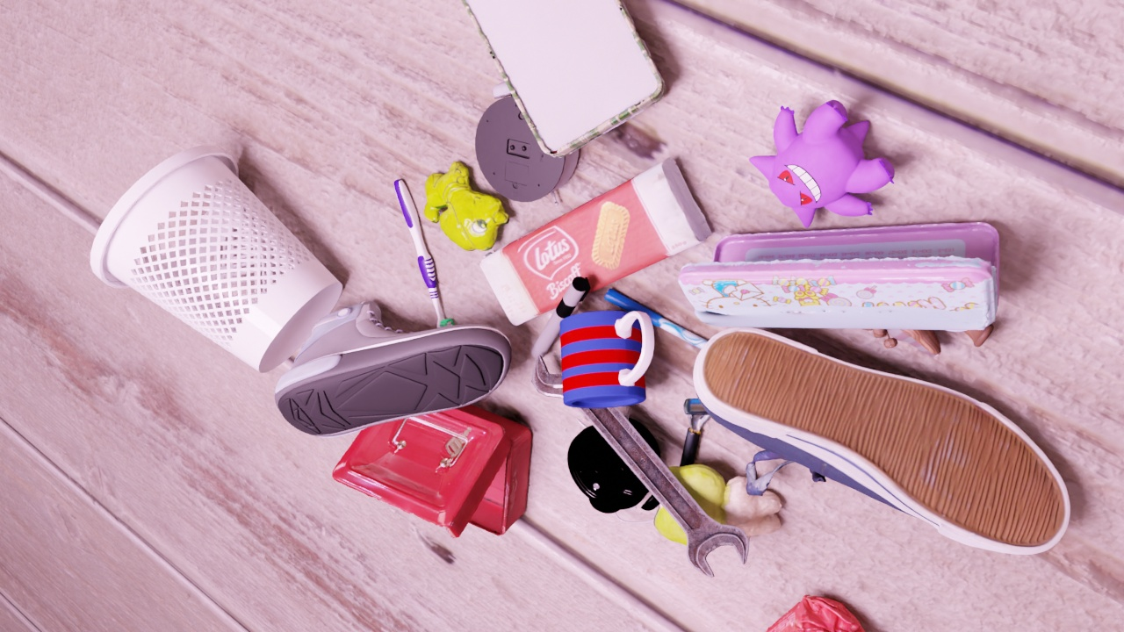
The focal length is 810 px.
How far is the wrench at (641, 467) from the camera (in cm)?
74.7
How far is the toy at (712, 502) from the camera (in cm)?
75.4
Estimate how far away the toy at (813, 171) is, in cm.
60.5
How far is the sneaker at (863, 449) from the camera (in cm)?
65.9
